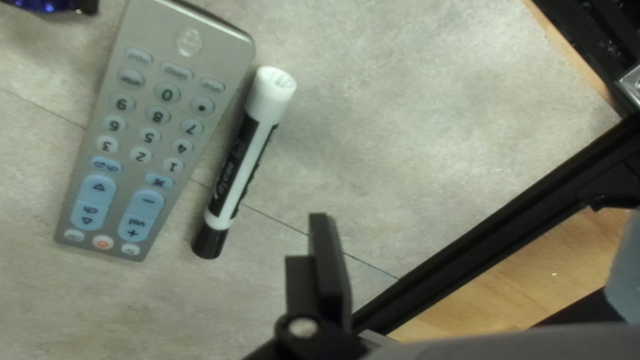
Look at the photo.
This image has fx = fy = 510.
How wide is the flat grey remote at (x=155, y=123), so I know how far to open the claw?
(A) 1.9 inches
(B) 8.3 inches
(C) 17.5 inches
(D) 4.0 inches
(A) 1.9 inches
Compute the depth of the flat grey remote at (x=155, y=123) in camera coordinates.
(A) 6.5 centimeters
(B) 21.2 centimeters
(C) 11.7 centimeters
(B) 21.2 centimeters
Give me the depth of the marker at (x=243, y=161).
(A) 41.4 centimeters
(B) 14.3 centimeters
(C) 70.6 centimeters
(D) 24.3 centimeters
(D) 24.3 centimeters
